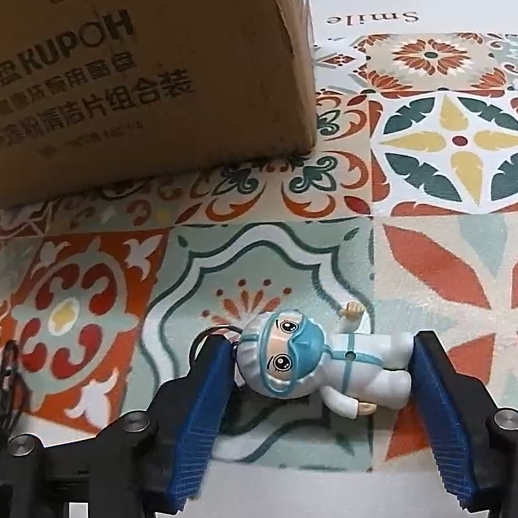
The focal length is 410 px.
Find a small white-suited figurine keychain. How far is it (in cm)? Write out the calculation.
Position in the image: (285, 356)
Edges: (242, 331), (409, 375)
Span in the image = √((409 − 242)² + (375 − 331)²) = 173 px
Physical span ≈ 4.9 cm
Depth = focal length × physical span / span in the image = 410 × 4.9 / 173 = 11.6 cm
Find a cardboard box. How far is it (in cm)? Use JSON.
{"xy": [131, 34], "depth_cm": 13.9}
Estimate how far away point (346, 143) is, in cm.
20.1
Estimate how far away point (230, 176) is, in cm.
19.8
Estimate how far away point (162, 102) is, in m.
0.167
